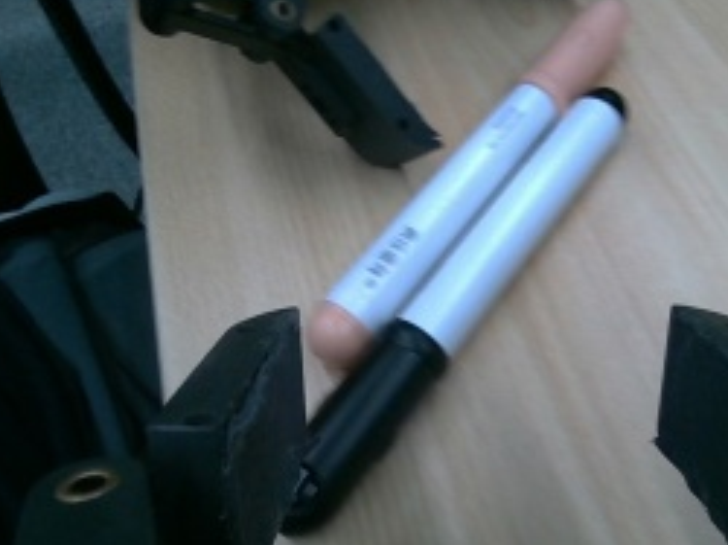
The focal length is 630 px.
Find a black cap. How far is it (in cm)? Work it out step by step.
Location: (368, 406)
Edges: (322, 406), (381, 453)
Span in pixels = √((381 − 322)² + (453 − 406)²) = 75 px
Physical span ≈ 1.5 cm
Distance = focal length × physical span ÷ span in pixels = 630 × 1.5 ÷ 75 = 12.6 cm
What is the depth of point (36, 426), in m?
0.192
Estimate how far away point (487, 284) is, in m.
0.138
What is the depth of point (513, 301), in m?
0.152
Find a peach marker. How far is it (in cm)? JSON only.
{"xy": [455, 205], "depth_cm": 14.9}
